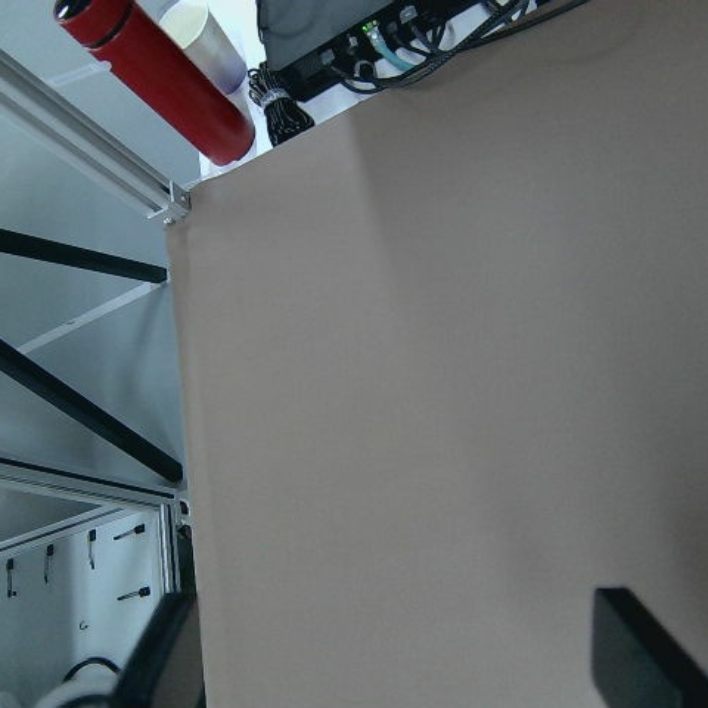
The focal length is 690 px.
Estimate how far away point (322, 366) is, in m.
0.556
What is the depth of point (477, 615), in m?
0.433
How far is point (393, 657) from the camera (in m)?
0.449
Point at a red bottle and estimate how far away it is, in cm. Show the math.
Position in the image: (118, 33)
Edge pixels: (136, 93), (177, 48)
Apparent span = sqrt((177 - 136)^2 + (93 - 48)^2) = 61 px
Real span ≈ 5.7 cm
Distance = focal length * real span / apparent span = 690 * 5.7 / 61 = 64.5 cm
